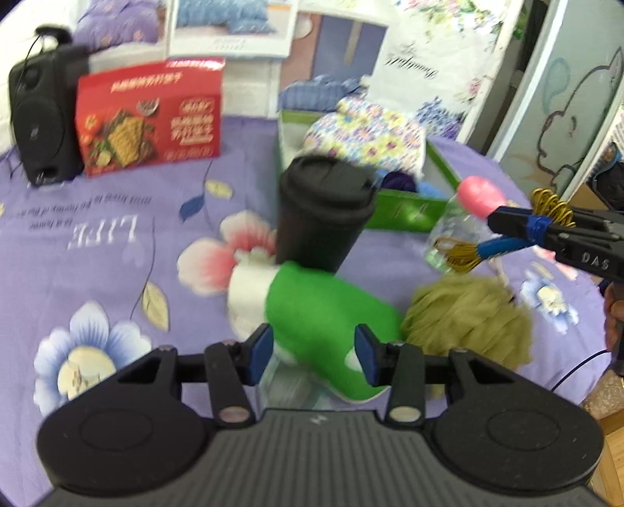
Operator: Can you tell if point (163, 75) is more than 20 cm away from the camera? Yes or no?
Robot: yes
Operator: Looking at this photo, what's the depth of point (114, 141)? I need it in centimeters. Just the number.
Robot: 32
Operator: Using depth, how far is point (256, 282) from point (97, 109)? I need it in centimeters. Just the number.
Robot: 35
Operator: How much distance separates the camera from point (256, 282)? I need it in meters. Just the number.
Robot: 0.23
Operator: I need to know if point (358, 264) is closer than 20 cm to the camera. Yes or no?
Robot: no
